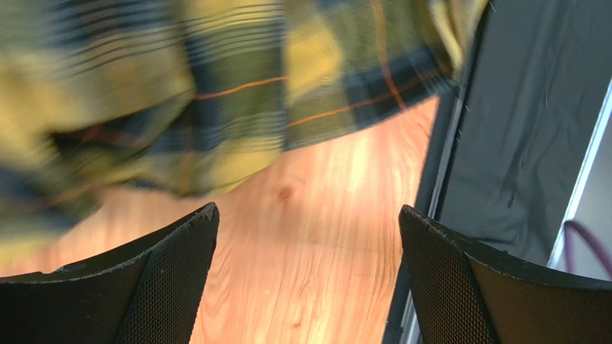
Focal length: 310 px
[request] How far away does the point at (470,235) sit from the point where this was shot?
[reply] About 28.8 centimetres from the camera.
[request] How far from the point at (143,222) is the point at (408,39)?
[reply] Close to 26.5 centimetres.
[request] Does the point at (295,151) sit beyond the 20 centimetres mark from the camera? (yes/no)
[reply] yes
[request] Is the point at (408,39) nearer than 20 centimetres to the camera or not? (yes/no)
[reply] no
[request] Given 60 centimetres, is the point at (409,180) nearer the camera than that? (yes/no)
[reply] yes
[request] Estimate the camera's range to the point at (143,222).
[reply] Close to 26.3 centimetres.
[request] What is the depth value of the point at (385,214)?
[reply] About 27.8 centimetres.
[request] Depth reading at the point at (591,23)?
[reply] The depth is 24.9 centimetres.
